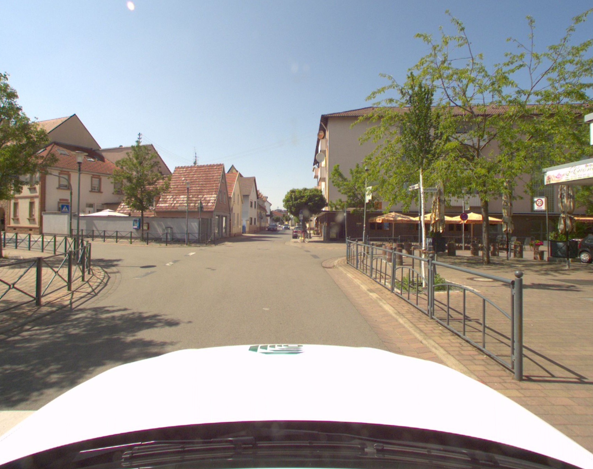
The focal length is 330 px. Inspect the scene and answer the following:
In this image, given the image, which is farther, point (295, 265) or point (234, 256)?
point (234, 256)

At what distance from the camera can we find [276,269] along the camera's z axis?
11.9 m

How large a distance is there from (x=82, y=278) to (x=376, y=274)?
8.84 meters

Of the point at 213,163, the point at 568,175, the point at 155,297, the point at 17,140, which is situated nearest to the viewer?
the point at 155,297

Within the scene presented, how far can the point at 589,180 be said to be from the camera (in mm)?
10099

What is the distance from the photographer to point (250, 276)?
1018cm

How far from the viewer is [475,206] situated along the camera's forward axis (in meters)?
33.0

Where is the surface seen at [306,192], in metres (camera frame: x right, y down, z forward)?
(0.72, -3.86, 30.41)

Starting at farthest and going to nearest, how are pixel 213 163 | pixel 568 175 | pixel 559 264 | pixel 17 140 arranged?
pixel 213 163, pixel 17 140, pixel 559 264, pixel 568 175

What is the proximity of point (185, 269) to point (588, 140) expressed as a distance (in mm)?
11060

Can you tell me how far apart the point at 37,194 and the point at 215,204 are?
19.2 metres

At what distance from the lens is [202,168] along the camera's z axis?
1333 inches

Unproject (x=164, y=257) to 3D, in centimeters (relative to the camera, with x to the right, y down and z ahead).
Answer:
(-653, 110, 1583)

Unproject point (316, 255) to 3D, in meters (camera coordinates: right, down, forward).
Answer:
(0.91, 1.03, 17.12)

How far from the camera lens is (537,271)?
36.3 feet

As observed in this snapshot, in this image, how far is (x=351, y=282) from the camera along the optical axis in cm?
960

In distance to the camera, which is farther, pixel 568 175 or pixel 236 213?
pixel 236 213

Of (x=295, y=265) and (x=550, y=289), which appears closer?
(x=550, y=289)

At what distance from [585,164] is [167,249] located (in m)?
18.8

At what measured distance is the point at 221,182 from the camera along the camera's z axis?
32758 mm

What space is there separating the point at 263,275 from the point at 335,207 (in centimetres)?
1886

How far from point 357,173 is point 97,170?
3066 centimetres

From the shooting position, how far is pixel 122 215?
102 feet
